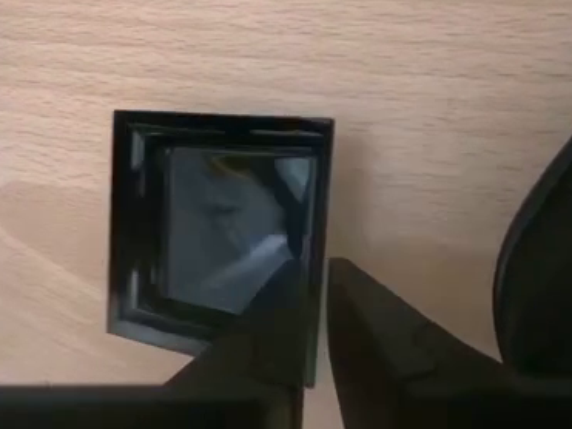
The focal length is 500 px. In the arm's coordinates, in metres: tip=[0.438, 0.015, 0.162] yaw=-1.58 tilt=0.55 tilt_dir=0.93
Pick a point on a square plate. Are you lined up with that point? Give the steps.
Square plate: at (221, 241)
Going straight down, the gripper lands at: (347, 265)
Offset right in the image ≈ -0.028 m
Offset up in the image ≈ 0.006 m
Image right, in the arm's axes = (cos(yaw), sin(yaw)) = (cos(-1.58), sin(-1.58)) = (-0.009, -1.000)
Image up, in the arm's axes = (-sin(yaw), cos(yaw)) = (1.000, -0.009)
Move = offset right × image right + offset up × image up = -0.028 × (-0.009, -1.000) + 0.006 × (1.000, -0.009) = (0.006, 0.028) m
New position = tip + move = (0.438, 0.015) + (0.006, 0.028) = (0.444, 0.043) m
Distance to move = √(0.006² + 0.028²) = 0.029 m
Lined up (within 0.02 m)? 0.029 ≥ 0.02, so no
